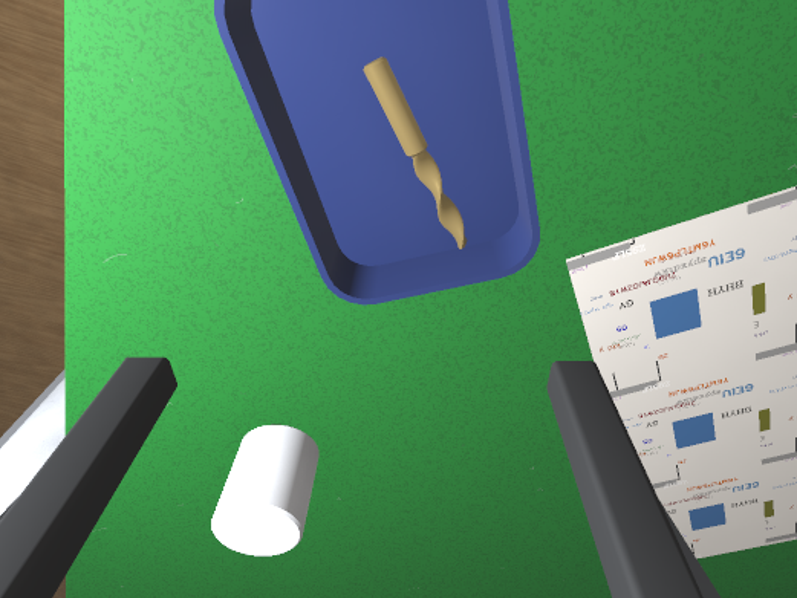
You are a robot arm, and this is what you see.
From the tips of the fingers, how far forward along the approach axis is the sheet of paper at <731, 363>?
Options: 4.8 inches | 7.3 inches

4.8 inches

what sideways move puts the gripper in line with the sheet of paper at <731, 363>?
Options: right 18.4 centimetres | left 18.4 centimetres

right 18.4 centimetres

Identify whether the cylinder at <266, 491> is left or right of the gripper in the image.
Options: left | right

left

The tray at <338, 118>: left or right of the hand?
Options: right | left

left

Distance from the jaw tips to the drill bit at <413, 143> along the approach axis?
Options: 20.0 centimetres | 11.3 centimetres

11.3 centimetres

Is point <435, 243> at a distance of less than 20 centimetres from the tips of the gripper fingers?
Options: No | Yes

Yes

